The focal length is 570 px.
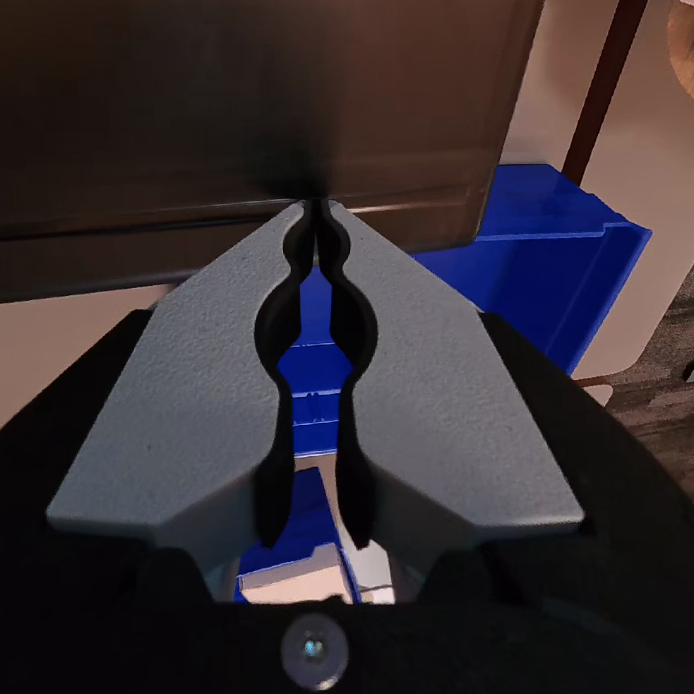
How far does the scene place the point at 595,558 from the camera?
6.7 centimetres

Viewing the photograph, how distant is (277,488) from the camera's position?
79mm

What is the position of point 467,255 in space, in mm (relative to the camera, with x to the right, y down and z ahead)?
(101, -82, 479)

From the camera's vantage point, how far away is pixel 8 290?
14.6 centimetres

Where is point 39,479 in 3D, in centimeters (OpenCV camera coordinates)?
(-3.7, 1.5, 7.0)

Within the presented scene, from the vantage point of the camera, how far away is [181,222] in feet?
0.47

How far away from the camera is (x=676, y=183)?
0.47 metres

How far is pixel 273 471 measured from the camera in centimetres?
7.6

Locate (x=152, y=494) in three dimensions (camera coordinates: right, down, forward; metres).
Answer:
(-0.023, 0.016, 0.069)

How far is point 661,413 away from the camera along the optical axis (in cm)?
245.3

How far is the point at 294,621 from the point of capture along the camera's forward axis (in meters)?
0.06

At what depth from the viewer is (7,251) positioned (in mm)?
136
